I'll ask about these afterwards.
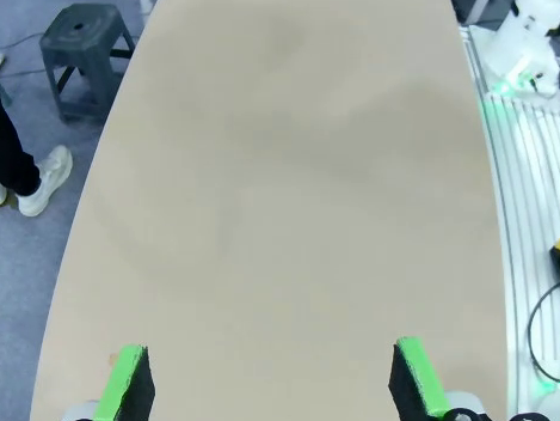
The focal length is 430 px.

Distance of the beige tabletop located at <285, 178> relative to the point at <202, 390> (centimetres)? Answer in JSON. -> {"estimate_cm": 29.7}
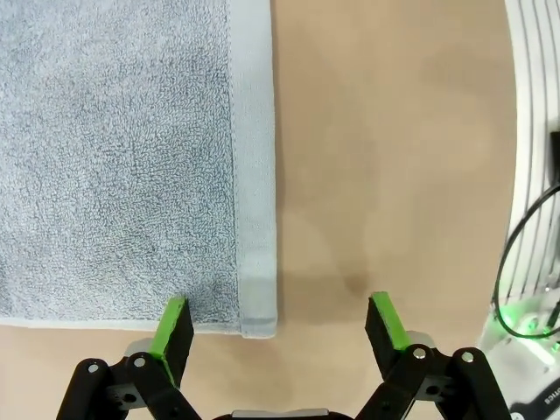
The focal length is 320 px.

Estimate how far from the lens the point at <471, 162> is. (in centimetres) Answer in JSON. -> {"estimate_cm": 13.8}
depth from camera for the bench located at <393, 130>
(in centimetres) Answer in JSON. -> {"estimate_cm": 13.2}
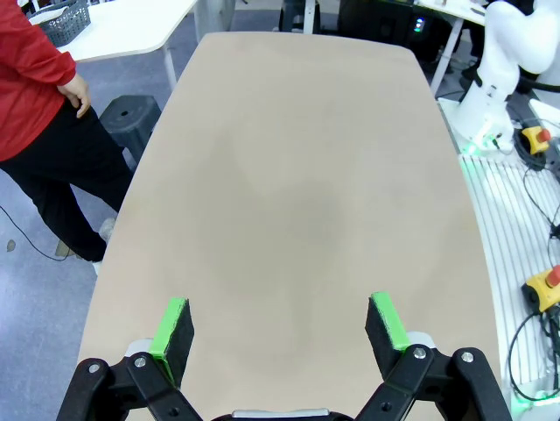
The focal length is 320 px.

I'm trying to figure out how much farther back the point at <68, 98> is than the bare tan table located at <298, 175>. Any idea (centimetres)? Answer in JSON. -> {"estimate_cm": 15.3}
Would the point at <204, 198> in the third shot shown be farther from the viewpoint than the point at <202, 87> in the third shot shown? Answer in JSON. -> {"estimate": false}
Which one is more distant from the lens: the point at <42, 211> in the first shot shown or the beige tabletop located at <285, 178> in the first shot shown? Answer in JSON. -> {"estimate": "point at <42, 211> in the first shot shown"}
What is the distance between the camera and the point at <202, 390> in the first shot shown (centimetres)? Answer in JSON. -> {"estimate_cm": 46.1}
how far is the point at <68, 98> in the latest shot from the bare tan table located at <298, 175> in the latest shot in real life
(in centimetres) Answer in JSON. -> {"estimate_cm": 65.8}
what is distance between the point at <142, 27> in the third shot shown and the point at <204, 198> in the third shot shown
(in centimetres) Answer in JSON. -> {"estimate_cm": 79.0}
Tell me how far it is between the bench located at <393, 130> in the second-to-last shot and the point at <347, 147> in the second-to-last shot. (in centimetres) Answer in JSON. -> {"estimate_cm": 2.4}
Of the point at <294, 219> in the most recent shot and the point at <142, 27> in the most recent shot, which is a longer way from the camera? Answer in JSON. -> {"estimate": "point at <142, 27> in the most recent shot"}
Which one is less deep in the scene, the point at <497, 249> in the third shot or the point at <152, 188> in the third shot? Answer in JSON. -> {"estimate": "point at <152, 188> in the third shot"}
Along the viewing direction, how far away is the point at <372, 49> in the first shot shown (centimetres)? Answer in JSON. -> {"estimate_cm": 72.6}
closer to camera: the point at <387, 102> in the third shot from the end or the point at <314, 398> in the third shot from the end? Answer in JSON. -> {"estimate": "point at <314, 398> in the third shot from the end"}
